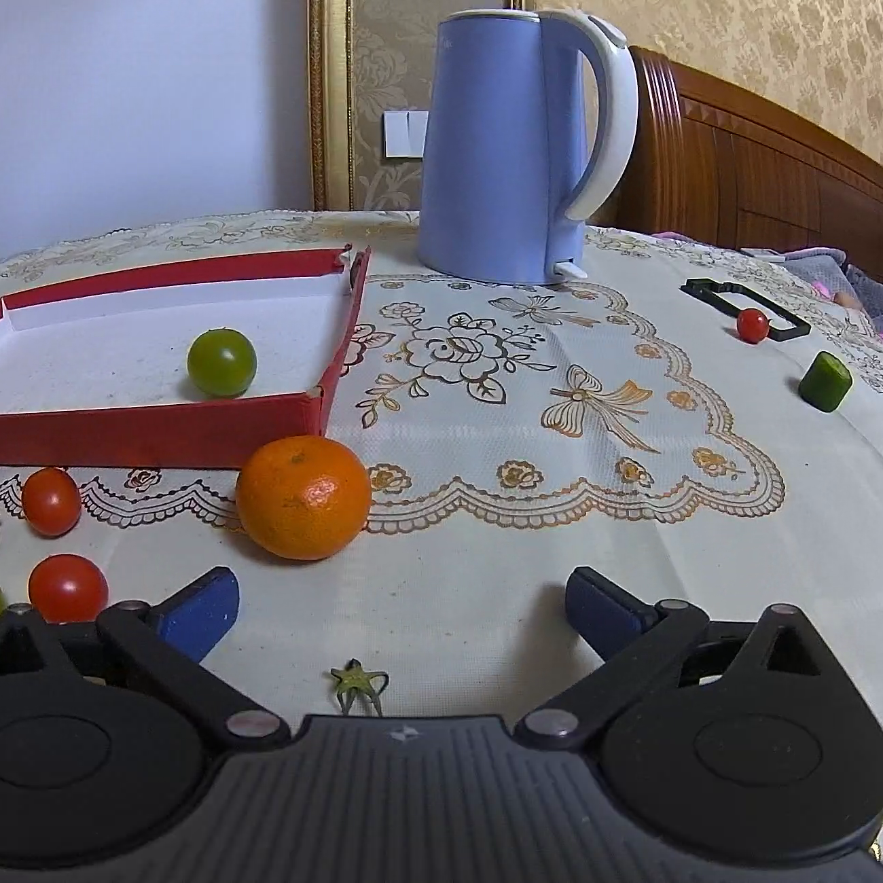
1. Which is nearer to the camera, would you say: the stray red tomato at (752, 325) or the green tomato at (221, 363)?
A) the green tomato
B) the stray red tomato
A
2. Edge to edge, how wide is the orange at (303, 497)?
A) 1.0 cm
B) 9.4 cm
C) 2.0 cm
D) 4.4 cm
D
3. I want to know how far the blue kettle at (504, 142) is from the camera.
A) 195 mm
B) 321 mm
B
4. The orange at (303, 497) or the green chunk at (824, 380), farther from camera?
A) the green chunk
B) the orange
A
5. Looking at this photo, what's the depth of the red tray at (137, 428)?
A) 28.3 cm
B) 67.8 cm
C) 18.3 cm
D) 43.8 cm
C
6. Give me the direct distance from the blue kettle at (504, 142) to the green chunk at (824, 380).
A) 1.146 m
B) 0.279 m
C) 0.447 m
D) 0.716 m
B
